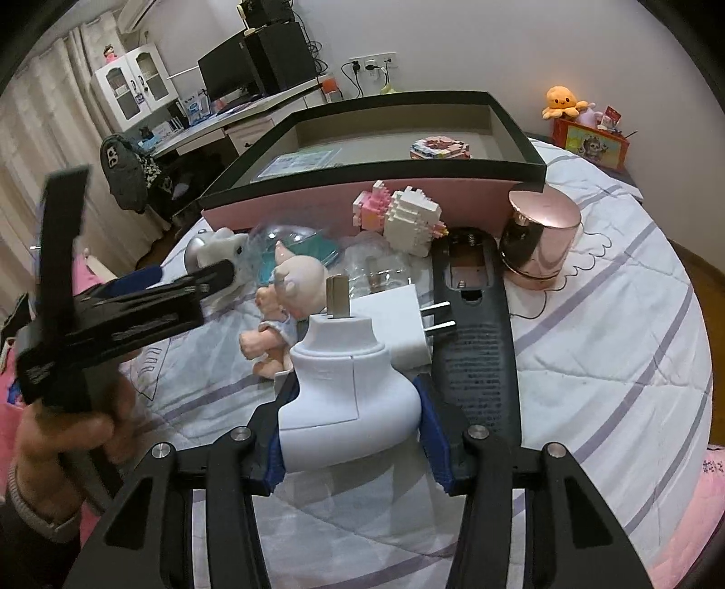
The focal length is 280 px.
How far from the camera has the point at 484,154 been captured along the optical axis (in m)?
0.241

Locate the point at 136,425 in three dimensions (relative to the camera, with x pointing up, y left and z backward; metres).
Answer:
(-0.088, 0.168, -0.150)

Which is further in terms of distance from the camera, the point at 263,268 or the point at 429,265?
the point at 263,268

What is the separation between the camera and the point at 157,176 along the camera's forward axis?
1.257 meters

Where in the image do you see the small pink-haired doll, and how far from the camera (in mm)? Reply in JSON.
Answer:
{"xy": [280, 308], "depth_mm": 144}

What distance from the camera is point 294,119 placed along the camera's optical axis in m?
0.330

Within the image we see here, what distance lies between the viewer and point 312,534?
0.317ft

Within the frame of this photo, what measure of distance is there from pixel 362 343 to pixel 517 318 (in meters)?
0.095

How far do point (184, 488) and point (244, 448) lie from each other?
2.6 centimetres

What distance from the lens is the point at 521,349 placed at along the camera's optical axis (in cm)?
12.6

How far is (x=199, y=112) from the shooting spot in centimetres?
147.7

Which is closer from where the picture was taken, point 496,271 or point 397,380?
point 397,380

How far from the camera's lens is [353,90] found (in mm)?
1106

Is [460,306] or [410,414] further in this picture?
[460,306]

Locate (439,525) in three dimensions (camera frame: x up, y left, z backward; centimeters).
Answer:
(-9.1, -3.5, -8.9)

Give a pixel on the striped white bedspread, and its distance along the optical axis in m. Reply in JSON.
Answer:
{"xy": [590, 354], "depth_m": 0.110}

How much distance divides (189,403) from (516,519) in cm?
19.4

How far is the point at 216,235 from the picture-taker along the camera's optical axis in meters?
0.182

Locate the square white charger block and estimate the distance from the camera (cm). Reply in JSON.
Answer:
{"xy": [403, 312], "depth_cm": 13.3}

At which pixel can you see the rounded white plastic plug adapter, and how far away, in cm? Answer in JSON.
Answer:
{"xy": [346, 389], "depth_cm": 9.1}

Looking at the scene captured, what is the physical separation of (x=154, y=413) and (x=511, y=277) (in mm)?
258
